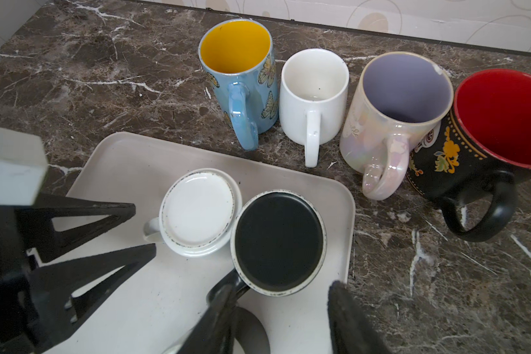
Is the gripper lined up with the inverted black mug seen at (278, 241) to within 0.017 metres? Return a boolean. false
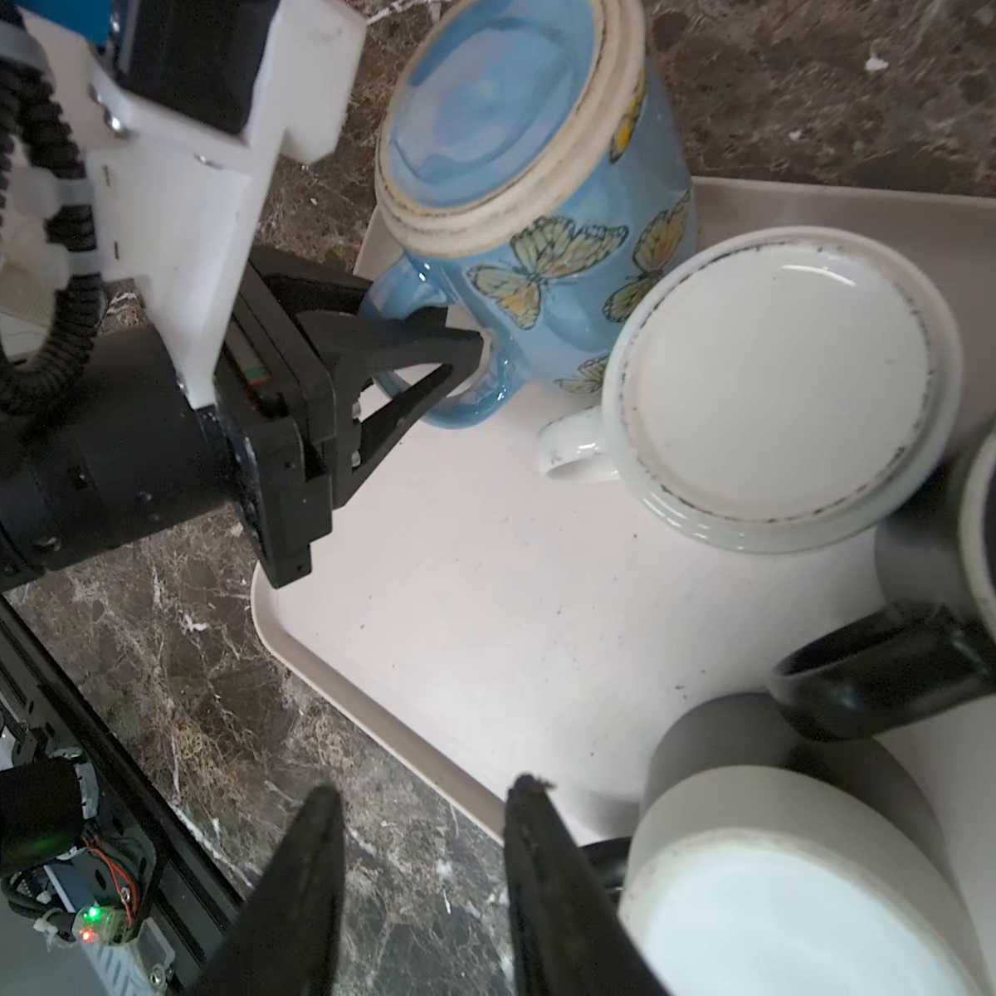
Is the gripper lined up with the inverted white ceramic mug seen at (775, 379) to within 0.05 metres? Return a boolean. false
